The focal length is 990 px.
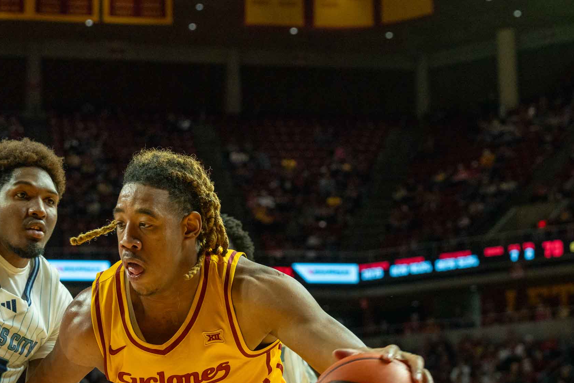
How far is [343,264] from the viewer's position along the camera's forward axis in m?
25.3

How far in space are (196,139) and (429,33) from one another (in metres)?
7.76

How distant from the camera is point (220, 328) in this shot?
3471mm

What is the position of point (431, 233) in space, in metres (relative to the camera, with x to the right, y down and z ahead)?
(3.74, 1.10, 25.53)

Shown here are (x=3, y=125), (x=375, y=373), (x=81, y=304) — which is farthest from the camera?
(x=3, y=125)

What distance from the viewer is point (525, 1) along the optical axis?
27532mm

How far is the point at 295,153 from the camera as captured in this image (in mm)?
29310

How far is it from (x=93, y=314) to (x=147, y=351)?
294mm

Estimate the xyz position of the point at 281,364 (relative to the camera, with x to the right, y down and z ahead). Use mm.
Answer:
(-22, 687, 3904)

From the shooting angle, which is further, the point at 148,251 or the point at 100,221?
the point at 100,221

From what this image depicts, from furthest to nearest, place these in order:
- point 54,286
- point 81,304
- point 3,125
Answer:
point 3,125 → point 54,286 → point 81,304

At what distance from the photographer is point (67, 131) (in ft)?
92.2

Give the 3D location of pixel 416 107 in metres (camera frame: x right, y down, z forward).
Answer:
(4.21, -2.75, 32.30)

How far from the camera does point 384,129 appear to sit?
31148 millimetres

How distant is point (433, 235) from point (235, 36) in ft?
30.9

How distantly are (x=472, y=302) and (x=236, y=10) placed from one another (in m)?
10.4

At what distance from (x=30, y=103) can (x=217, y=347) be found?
1092 inches

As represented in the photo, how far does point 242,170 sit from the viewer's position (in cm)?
2779

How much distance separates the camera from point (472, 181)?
2687 cm

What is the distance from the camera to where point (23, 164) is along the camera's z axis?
4.46 metres

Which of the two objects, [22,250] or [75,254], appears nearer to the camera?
[22,250]

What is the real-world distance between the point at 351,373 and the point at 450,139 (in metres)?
27.2

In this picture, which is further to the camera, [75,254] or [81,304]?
[75,254]
